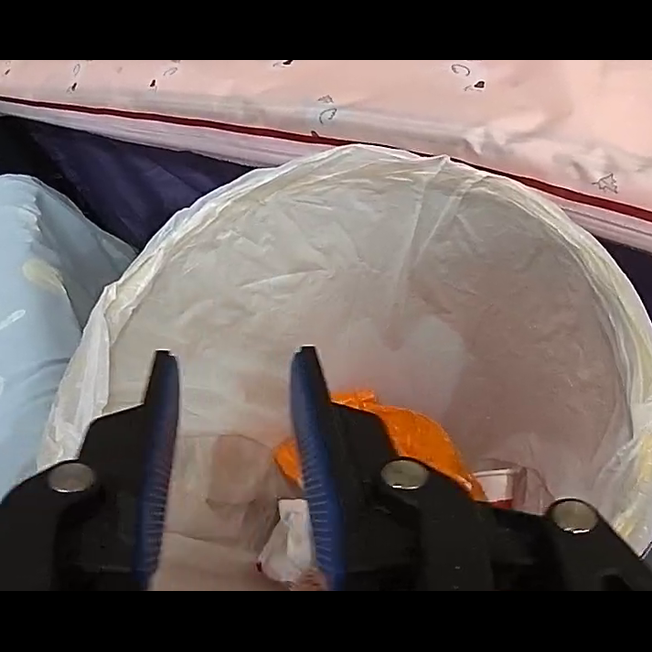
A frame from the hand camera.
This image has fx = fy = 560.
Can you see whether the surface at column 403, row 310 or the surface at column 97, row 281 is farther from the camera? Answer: the surface at column 97, row 281
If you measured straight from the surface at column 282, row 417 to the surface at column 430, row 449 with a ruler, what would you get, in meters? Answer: approx. 0.104 m
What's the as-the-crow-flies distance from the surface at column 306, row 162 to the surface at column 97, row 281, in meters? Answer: approx. 0.224 m
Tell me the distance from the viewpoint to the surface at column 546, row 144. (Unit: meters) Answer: approx. 0.228 m
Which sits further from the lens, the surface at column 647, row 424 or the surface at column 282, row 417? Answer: the surface at column 282, row 417
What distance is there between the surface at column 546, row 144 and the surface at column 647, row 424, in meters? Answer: approx. 0.128 m
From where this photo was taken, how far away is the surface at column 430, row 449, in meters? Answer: approx. 0.338 m
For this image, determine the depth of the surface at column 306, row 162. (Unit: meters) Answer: approx. 0.272 m
